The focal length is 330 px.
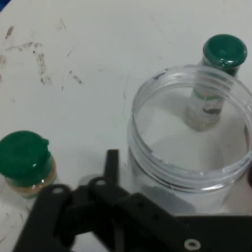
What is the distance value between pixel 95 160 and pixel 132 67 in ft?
0.430

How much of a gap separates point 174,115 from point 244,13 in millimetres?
198

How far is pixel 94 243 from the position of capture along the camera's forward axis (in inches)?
11.76

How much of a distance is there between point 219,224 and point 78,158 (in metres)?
0.242

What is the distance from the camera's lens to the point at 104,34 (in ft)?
1.438

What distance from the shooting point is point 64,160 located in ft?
1.123

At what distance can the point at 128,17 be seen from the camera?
0.455 m

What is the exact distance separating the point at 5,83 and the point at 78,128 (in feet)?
0.359

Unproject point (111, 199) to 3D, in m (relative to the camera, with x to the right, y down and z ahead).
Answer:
(-0.005, 0.028, 0.129)

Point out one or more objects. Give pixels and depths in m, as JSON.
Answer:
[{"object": "jar", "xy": [194, 151], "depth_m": 0.345}]

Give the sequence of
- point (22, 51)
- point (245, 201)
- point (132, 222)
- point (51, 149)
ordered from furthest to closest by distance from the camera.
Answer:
point (22, 51) > point (51, 149) > point (245, 201) > point (132, 222)

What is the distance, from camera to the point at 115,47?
1.398 feet

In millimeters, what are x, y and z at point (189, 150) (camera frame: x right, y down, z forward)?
(66, 26, 346)

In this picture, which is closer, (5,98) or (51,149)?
(51,149)

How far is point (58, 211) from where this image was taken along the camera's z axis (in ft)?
0.398

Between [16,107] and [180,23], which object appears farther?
[180,23]

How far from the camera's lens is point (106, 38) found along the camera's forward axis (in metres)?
0.434

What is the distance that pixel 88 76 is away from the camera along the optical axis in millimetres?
401
